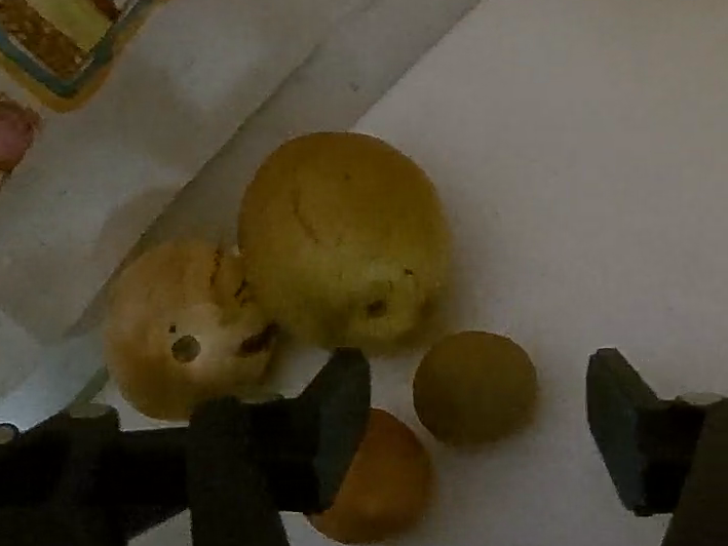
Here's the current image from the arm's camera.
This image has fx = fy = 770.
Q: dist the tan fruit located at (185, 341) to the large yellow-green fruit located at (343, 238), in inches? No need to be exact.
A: That's roughly 2 in.
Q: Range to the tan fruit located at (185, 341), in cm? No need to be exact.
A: Somewhere near 19 cm.
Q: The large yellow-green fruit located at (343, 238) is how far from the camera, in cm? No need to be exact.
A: Its depth is about 18 cm.
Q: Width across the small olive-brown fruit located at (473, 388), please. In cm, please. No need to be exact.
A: It measures about 3 cm.
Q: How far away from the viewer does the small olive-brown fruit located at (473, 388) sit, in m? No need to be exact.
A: The depth is 0.17 m.
